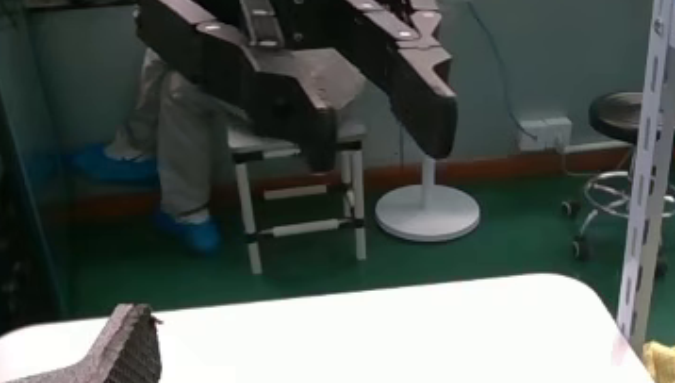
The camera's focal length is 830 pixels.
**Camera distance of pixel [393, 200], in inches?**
103.9 inches.

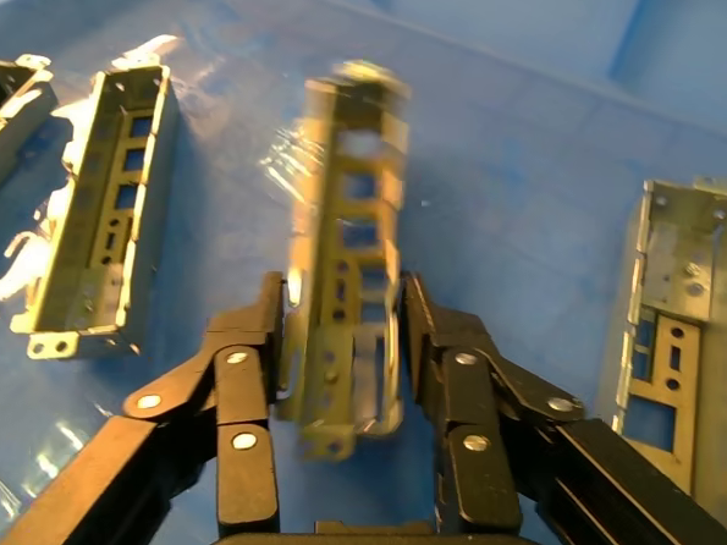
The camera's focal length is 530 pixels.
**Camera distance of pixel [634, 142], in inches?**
9.7 inches.

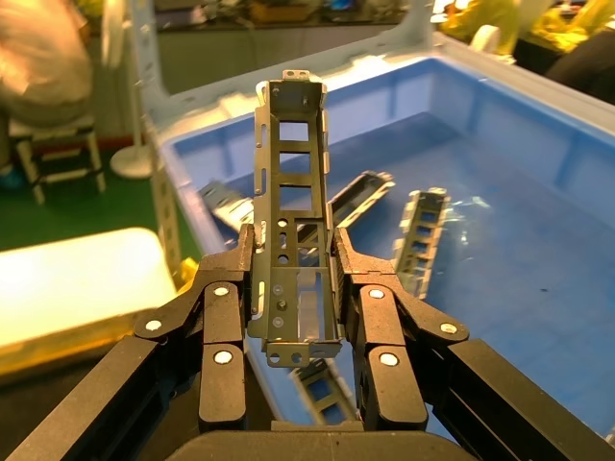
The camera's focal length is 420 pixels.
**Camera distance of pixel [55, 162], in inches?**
85.1 inches.

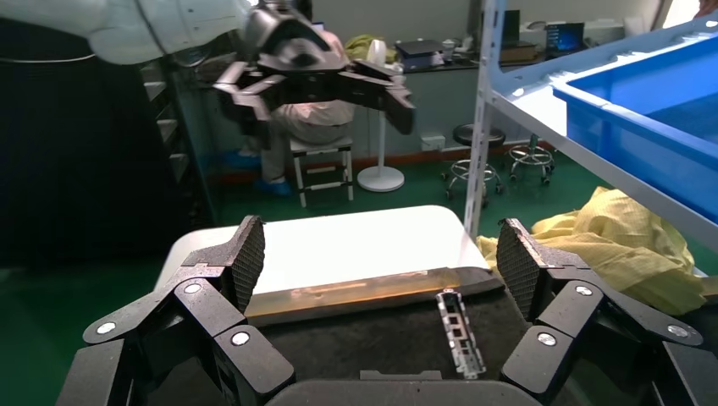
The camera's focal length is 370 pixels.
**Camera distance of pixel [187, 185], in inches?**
74.0 inches.

